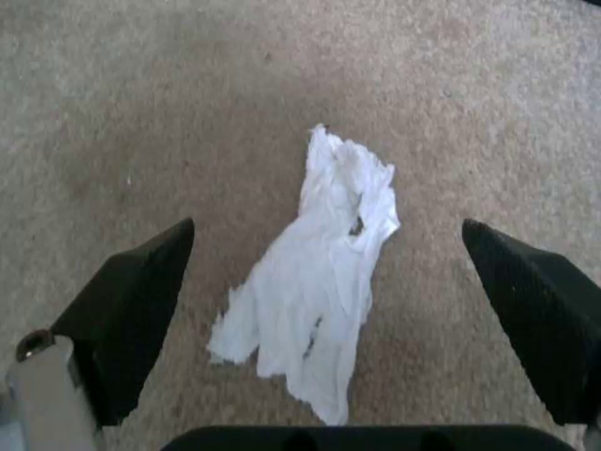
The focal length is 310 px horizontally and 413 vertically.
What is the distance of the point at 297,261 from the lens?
14.0 centimetres

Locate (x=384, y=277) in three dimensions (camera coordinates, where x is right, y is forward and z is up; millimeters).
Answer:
(42, 153, -19)

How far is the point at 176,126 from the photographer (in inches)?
7.34

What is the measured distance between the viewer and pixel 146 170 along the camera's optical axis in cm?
17.3

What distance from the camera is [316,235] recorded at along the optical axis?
14.7 centimetres

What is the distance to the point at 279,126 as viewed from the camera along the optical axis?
0.189m

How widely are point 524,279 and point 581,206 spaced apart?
0.132 metres

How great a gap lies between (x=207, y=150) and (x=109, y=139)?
0.196ft

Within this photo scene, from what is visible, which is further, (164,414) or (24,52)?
(24,52)

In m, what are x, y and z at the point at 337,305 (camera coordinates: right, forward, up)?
(0.016, 0.137, -0.027)

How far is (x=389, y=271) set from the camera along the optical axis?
154 millimetres

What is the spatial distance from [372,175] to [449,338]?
0.223ft

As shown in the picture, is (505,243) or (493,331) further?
(493,331)

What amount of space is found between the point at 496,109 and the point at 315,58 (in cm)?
12.5

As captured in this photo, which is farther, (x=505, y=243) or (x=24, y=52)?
(x=24, y=52)

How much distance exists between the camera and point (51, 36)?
21.2 cm

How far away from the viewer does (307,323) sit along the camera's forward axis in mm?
133

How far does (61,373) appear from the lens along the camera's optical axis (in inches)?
2.37

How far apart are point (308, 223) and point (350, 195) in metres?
0.024

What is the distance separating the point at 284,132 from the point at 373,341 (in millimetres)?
105

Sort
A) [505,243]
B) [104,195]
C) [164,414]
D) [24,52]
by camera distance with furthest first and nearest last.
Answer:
[24,52] > [104,195] > [164,414] > [505,243]

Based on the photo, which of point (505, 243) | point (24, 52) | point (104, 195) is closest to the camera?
point (505, 243)

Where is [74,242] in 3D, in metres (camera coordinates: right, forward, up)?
(-0.117, 0.155, -0.007)
